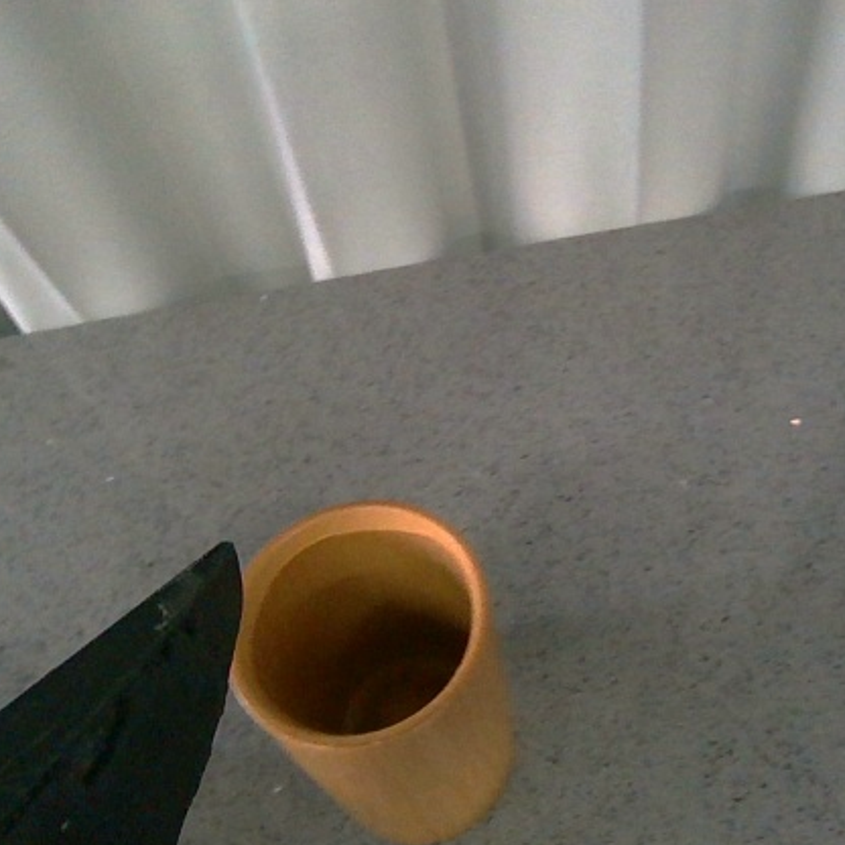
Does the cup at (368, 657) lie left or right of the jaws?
left

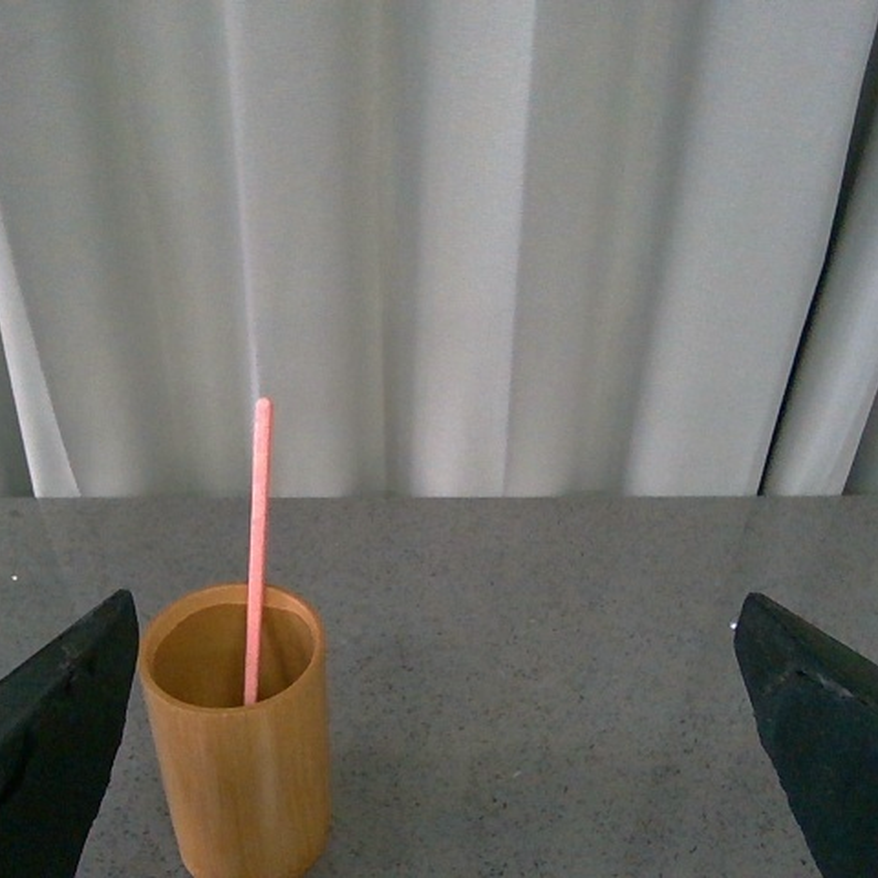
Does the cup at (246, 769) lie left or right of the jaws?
left

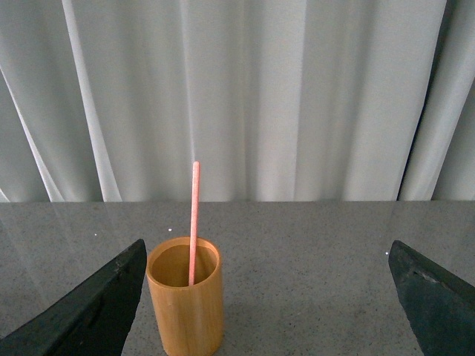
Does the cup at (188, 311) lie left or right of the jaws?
left

